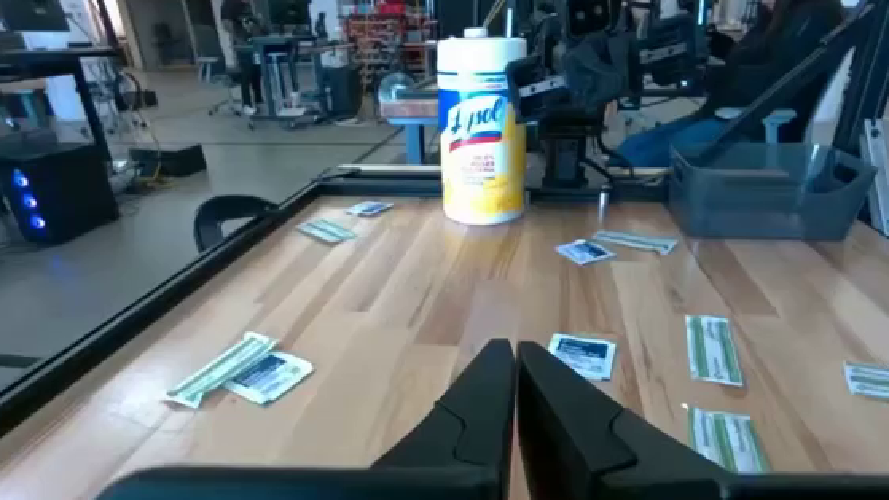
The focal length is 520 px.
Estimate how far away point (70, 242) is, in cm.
280.3
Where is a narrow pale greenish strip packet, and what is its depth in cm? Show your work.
Pixel: (722, 438)
Endpoints: (689, 436), (760, 446)
Apparent size = √((760 - 689)² + (446 - 436)²) = 72 px
True size ≈ 4.1 cm
Depth = focal length · true size / apparent size = 520 · 4.1 / 72 = 29.6 cm
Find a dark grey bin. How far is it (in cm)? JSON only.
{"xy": [762, 191], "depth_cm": 55.3}
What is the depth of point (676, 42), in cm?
50.9
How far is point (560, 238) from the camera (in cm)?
60.4
